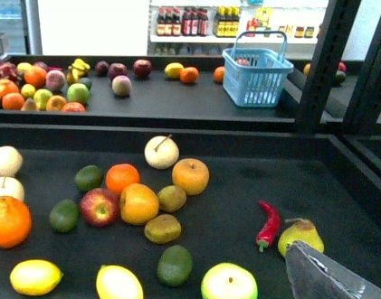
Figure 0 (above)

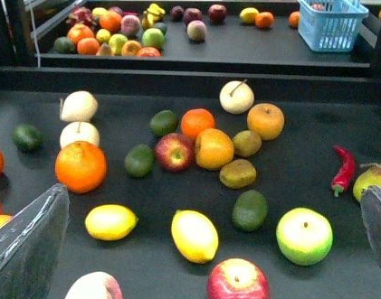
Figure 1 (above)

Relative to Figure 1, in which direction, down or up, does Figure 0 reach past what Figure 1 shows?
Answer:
up
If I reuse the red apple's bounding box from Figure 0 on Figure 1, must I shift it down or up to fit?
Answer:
up
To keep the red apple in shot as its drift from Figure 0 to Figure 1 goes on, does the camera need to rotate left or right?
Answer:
right
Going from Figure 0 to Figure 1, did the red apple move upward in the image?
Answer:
yes
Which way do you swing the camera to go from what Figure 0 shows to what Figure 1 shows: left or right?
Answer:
left
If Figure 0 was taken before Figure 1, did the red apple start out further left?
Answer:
yes
